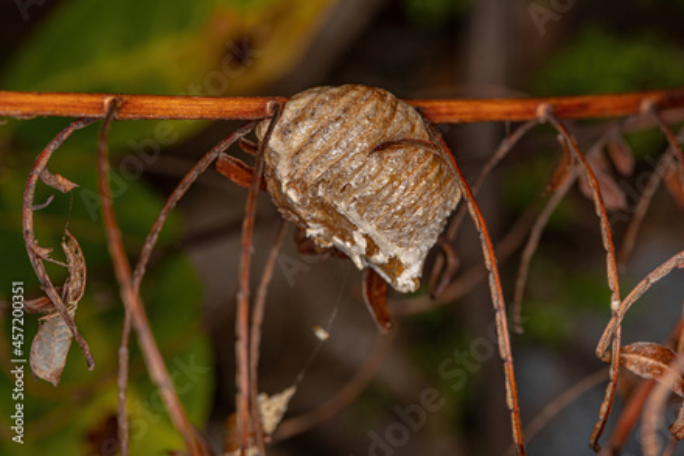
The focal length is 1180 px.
### How far into the scene is the dried plant stem near (136, 301), counting from the camera, in cm?
12.0 centimeters

### How far into the scene is the dried brown leaf near (655, 371), counting from the camera, in cm?
14.1 centimeters

### How far into the scene is the withered leaf near (53, 321), counting from the camera, in cm?
14.0 centimeters

### Planning a pinch grasp on the withered leaf near (53, 321): how wide is it, in cm?
0.6 centimeters

### How long is the withered leaf near (53, 321), in cm?
1.7 centimeters

